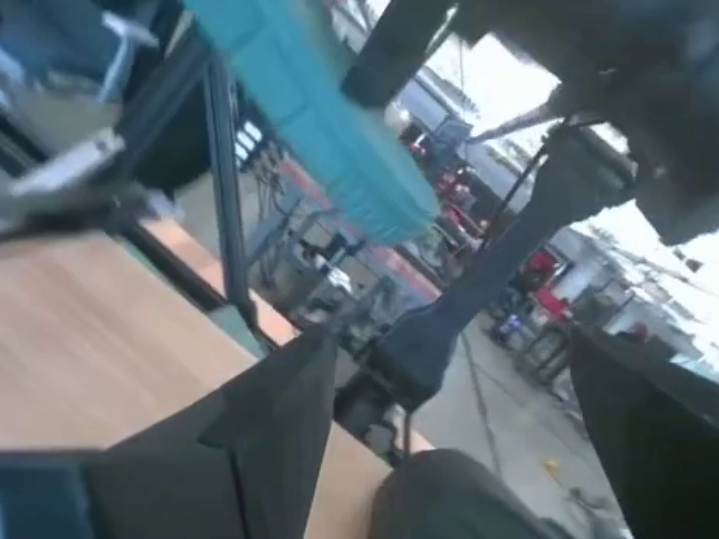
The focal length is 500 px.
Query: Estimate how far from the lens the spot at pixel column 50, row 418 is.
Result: roughly 35.8 cm
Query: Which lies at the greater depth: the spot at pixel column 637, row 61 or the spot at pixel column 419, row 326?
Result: the spot at pixel column 419, row 326
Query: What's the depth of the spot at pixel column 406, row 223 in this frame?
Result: roughly 22.5 cm
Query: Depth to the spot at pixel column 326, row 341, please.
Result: roughly 9.6 cm
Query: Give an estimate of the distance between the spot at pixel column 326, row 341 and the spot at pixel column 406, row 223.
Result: roughly 13.6 cm
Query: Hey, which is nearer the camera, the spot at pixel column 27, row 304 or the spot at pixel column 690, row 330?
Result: the spot at pixel column 27, row 304
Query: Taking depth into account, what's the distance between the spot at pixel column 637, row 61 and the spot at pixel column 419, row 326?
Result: roughly 38.9 cm
